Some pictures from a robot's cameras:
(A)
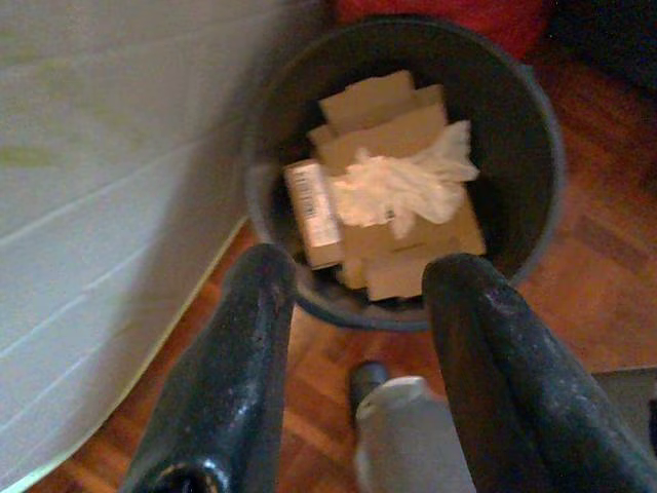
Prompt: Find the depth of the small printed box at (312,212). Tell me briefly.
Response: About 47.0 cm.

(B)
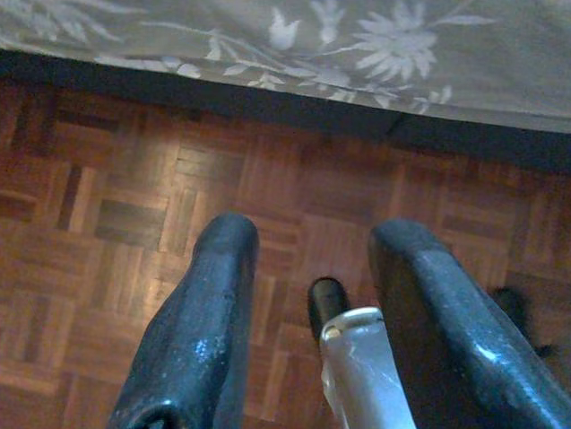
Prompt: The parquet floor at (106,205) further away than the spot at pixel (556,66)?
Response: Yes.

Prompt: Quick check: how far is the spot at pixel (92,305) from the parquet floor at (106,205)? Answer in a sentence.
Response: I'd say 18.6 cm.

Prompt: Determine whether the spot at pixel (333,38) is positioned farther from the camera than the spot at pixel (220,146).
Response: No.

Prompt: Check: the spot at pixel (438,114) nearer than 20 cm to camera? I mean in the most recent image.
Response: No.

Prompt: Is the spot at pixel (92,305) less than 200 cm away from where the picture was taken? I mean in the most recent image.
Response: Yes.

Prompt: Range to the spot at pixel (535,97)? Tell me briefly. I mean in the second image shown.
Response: 36.6 cm or so.

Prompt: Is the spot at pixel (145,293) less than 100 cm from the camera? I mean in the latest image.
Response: Yes.

